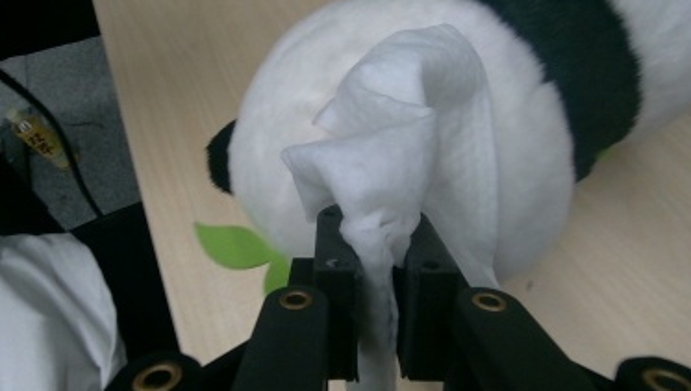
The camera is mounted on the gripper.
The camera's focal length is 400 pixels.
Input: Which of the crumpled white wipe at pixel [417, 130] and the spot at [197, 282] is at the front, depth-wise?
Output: the crumpled white wipe at pixel [417, 130]
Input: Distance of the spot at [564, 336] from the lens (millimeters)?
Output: About 189 millimeters.
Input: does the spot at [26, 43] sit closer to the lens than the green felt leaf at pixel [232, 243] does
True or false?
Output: false
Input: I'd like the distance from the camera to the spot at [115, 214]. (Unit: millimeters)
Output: Around 425 millimeters.
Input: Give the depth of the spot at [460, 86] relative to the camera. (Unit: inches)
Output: About 4 inches.
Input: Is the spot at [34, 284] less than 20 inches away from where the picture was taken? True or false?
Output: true
